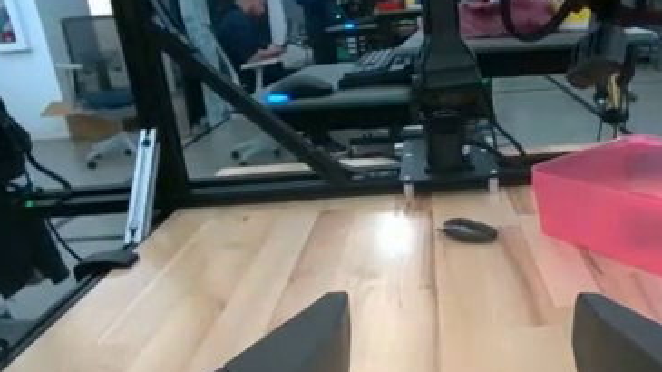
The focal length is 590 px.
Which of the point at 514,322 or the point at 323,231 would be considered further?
the point at 323,231

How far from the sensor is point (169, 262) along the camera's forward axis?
63.7 centimetres

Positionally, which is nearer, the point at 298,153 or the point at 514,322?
the point at 514,322

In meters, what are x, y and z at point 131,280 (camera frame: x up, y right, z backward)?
(-0.094, -0.193, -0.605)

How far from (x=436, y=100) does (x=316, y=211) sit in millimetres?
198

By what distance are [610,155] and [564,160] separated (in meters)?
0.081

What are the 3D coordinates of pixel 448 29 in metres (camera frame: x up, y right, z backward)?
(0.183, 0.140, -0.689)

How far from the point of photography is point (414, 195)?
0.738 meters

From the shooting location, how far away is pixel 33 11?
15.806 ft

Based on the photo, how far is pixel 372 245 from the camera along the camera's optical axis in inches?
23.93

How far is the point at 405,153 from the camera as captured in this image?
0.821 m

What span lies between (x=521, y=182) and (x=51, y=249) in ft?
1.900

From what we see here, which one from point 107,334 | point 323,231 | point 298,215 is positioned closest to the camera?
point 107,334

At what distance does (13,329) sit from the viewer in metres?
0.530

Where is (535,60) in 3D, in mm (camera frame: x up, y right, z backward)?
(220, 361, -1006)

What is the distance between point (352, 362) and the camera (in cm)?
41.4

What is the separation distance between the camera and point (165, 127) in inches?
30.36

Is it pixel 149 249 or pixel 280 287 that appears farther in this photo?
pixel 149 249

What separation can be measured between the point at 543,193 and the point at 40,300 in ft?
1.626

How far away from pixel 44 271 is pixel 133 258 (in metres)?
0.120

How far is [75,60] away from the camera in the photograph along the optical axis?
481.5 centimetres

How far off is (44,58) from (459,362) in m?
5.172

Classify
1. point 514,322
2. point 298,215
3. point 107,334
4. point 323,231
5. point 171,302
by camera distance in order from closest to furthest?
point 514,322, point 107,334, point 171,302, point 323,231, point 298,215
